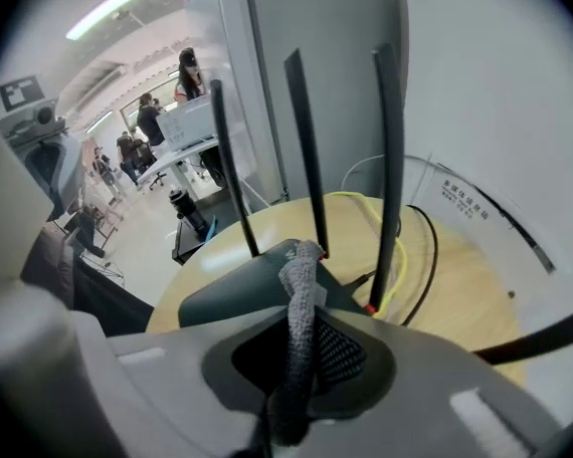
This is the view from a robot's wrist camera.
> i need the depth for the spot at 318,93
10.5 in
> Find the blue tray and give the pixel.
I don't see any blue tray in this image.
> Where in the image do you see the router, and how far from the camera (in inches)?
227,280, 6.6 in
